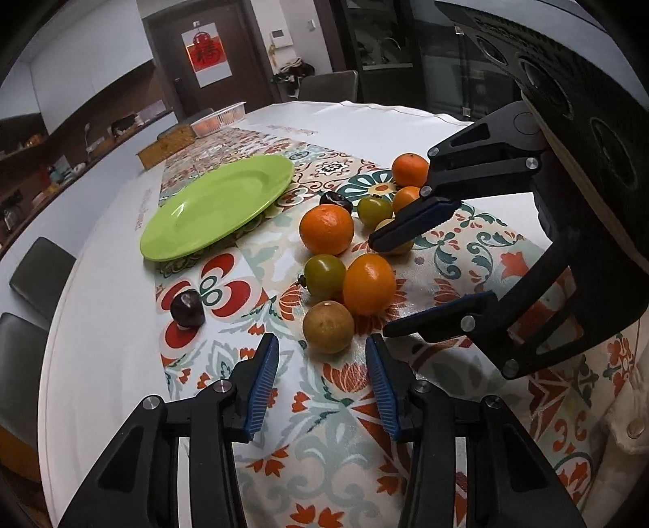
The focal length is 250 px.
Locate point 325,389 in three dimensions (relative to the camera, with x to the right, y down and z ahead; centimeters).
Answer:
(0.2, 6.0, 12.2)

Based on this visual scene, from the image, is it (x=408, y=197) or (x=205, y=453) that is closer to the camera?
(x=205, y=453)

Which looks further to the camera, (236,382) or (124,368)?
(124,368)

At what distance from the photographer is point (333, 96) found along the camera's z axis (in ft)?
2.270

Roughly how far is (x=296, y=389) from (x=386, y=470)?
0.065m

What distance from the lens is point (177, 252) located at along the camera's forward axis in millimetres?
211

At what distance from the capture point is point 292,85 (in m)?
1.712

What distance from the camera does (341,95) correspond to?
65.8cm

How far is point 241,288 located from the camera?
18.7 cm

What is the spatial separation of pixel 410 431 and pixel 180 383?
14.9 centimetres

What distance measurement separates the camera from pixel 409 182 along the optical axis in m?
0.215

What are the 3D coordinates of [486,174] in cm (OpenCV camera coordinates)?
(7.7, -4.8, 9.2)

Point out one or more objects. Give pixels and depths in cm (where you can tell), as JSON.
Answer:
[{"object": "tablecloth", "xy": [325, 447], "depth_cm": 10.1}, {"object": "dark plum", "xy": [335, 201]}, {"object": "yellowish fruit", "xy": [401, 248]}]

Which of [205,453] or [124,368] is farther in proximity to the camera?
[124,368]

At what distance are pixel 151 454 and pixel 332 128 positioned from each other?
53.1cm

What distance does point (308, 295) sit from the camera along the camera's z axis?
167mm

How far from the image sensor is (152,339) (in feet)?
0.561

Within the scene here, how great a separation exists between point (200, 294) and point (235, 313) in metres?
0.047
